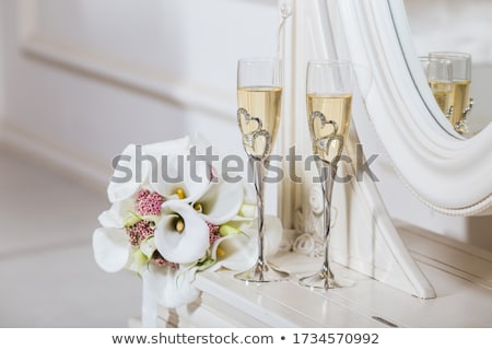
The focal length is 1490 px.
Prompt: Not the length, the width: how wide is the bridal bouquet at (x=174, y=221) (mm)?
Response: 226 mm

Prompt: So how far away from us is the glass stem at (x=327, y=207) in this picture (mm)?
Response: 1704 mm

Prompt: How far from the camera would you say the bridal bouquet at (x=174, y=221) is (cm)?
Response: 178 cm

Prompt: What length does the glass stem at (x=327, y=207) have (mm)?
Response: 127 mm

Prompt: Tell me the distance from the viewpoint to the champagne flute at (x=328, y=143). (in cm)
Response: 166 cm

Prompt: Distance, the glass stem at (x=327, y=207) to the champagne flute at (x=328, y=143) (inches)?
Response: 3 in

